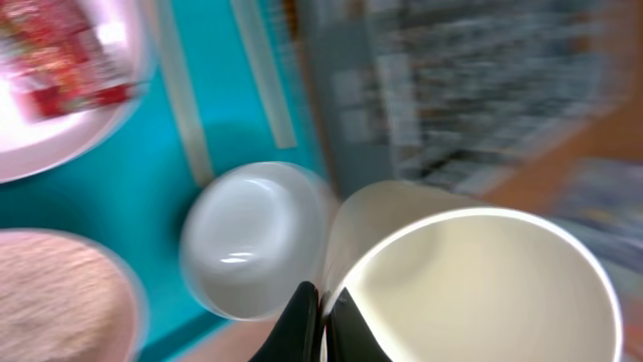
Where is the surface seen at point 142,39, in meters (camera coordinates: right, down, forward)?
(-0.117, -0.092, 0.209)

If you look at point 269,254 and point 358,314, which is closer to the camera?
point 358,314

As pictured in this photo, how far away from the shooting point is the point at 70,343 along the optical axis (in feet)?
0.671

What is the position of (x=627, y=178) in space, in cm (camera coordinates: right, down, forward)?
(64.0, -0.7, 67.8)

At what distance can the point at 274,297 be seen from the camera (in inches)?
10.57

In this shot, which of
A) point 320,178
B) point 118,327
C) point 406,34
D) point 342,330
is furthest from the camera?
point 406,34

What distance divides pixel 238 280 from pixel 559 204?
85.0 cm

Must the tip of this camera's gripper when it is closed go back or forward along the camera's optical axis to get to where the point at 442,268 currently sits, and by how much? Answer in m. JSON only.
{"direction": "forward", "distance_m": 0.047}

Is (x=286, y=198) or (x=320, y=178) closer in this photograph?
(x=286, y=198)

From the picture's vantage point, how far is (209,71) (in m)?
0.254

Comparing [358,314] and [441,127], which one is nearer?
[358,314]

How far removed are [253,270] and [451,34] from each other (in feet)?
1.175

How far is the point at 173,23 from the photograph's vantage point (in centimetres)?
23.4

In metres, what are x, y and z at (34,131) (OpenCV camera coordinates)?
(-0.172, -0.030, 0.193)

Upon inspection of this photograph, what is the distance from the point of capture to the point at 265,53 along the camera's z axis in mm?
278

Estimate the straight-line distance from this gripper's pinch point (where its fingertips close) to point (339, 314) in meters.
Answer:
0.024

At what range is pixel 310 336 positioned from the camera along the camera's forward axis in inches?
2.56

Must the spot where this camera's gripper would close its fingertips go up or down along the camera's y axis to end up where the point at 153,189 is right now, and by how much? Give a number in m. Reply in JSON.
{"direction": "up", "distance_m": 0.028}

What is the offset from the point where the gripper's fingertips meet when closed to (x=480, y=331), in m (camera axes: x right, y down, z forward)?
(0.062, 0.024, 0.029)

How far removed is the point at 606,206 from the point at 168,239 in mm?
897

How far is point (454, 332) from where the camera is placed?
0.130 metres

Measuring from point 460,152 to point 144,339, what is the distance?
14.46 inches

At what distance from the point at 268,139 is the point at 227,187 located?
57mm

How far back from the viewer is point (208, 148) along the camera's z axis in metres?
0.260

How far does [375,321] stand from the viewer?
141 mm

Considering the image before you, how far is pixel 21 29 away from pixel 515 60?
1.832 ft

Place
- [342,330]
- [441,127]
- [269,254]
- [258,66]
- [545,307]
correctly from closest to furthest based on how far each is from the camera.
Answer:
[342,330], [545,307], [258,66], [269,254], [441,127]
